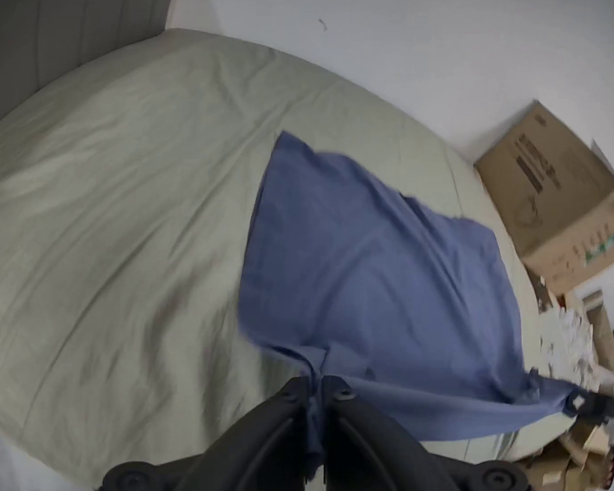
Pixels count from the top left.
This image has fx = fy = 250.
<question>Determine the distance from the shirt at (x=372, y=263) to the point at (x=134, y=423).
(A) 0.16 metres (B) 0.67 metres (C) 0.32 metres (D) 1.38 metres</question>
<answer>C</answer>
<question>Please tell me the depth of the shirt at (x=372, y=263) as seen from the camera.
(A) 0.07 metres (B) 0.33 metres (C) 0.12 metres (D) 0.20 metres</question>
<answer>B</answer>
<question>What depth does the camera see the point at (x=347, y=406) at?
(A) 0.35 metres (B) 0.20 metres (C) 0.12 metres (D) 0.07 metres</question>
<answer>D</answer>
